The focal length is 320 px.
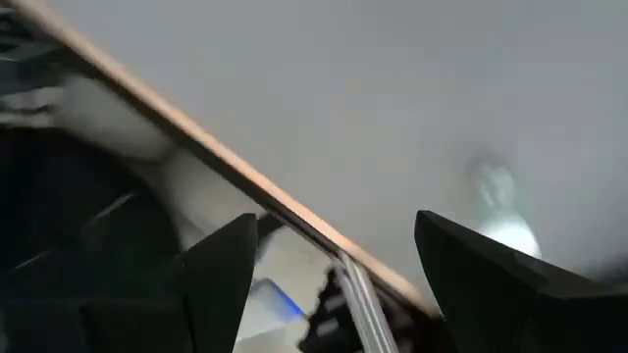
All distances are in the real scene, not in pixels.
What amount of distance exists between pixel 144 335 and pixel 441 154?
19.7 centimetres

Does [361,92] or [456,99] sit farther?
[361,92]

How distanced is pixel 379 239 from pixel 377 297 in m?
0.06

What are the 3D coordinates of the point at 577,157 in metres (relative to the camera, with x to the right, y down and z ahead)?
(0.148, -0.009, 0.177)

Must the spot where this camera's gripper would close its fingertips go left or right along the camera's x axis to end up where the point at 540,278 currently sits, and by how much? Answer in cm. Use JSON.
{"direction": "right", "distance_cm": 3.3}

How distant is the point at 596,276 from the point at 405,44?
201 millimetres

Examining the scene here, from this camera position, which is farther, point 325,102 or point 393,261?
point 393,261

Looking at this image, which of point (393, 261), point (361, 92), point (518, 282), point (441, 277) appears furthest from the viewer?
point (393, 261)

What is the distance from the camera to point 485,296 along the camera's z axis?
7.0 centimetres

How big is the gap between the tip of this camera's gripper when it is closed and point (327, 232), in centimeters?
18.2

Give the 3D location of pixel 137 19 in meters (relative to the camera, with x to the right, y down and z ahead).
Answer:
(-0.131, -0.116, 0.236)

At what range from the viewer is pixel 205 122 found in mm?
272

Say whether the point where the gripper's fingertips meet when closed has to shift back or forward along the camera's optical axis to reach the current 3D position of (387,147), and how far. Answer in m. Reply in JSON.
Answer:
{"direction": "forward", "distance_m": 0.111}

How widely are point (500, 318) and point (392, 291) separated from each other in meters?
0.24

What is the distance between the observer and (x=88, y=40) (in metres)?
0.27

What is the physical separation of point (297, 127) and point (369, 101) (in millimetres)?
60

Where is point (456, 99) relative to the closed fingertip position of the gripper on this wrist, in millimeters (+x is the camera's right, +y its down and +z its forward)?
(73, -62, 75)

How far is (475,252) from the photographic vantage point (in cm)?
7.4

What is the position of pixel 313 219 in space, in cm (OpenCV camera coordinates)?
(0.0, 4.1, 28.8)

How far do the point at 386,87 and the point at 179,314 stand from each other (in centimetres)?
17.4

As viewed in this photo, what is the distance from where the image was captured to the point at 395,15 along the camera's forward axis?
172 mm

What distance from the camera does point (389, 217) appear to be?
0.26 m

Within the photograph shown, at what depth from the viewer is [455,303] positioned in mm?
83

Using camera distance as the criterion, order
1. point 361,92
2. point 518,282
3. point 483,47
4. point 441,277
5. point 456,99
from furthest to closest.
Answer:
point 361,92, point 456,99, point 483,47, point 441,277, point 518,282

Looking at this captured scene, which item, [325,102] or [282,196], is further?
[282,196]

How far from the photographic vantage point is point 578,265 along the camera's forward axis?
214 millimetres

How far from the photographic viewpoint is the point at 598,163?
174 mm
